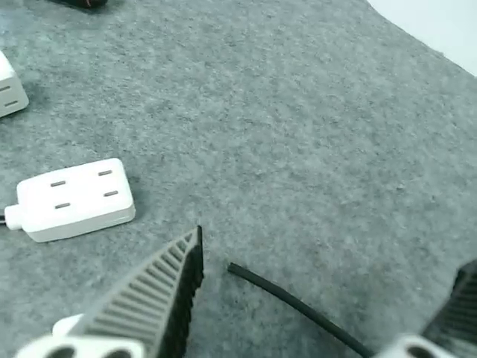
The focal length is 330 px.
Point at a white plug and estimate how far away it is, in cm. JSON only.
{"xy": [67, 203], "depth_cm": 15.9}
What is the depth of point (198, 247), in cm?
11.4
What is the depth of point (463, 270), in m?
0.095
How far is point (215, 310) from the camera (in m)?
0.172
